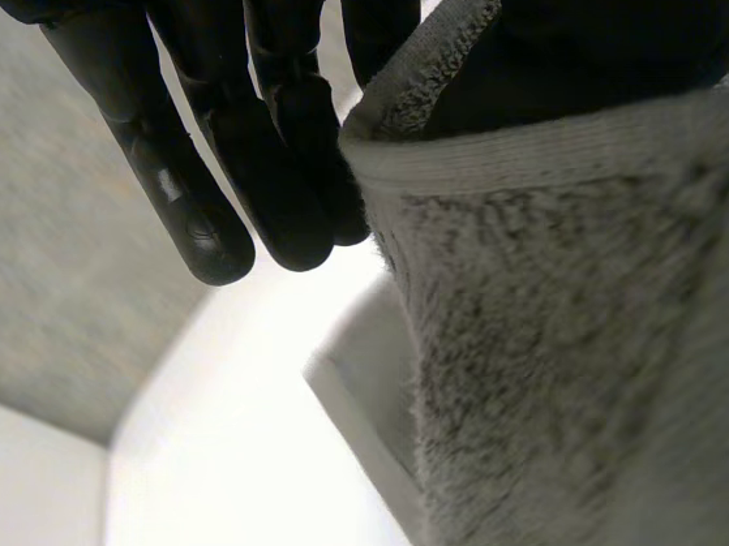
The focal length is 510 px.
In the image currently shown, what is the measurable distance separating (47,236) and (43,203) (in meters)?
0.033

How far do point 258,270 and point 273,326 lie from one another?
104 mm

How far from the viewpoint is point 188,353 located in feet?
1.747

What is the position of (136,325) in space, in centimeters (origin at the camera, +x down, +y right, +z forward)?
(5.8, -25.3, 56.1)

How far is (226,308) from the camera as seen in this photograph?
1.724 feet

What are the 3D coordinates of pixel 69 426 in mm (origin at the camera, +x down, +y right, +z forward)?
(170, -326, 556)

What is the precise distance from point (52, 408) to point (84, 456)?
6.8cm

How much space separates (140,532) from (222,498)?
108mm

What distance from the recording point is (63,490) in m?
0.469

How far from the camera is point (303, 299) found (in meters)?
0.422

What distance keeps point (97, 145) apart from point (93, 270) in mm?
129

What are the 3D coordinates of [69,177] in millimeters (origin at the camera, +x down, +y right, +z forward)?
(-95, -294, 504)

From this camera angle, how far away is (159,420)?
19.40 inches

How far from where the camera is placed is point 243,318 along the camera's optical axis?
48.3 centimetres

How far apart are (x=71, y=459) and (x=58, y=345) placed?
0.386 feet

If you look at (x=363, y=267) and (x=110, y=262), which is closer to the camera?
(x=363, y=267)

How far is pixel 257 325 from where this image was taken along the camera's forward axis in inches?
17.91

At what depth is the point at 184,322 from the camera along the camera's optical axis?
58.0cm

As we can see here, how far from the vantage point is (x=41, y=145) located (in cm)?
48.8
